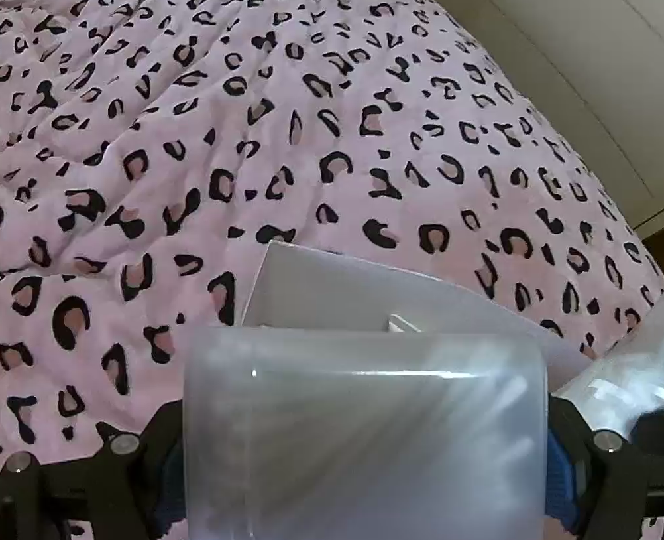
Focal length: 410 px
Query: How far off is the frosted plastic jar near column 364, row 477 from whoever took this picture?
Result: About 7.8 cm
Query: Could you check which is nearer to the camera, the white box near column 325, row 287 or pixel column 602, row 165?
Result: The white box near column 325, row 287
Query: Measure how much further back pixel column 154, row 50 is relative to pixel column 255, row 255.
Result: About 7.7 cm
Query: What's the distance from my viewpoint to the leopard-print duvet near column 180, row 138?
Result: About 34.3 cm
Query: Quick one: depth of pixel column 391, row 475?
Result: About 7.8 cm
Query: Verify: pixel column 133, row 158 has smaller depth from the camera than pixel column 415, row 287. (yes/no)
Result: No
Query: From where this photo was taken, how far away is pixel column 374, row 506?
Result: About 7.7 cm
